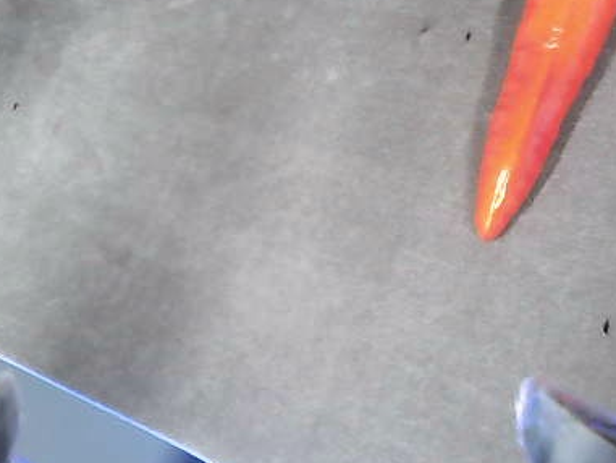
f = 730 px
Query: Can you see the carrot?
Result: yep
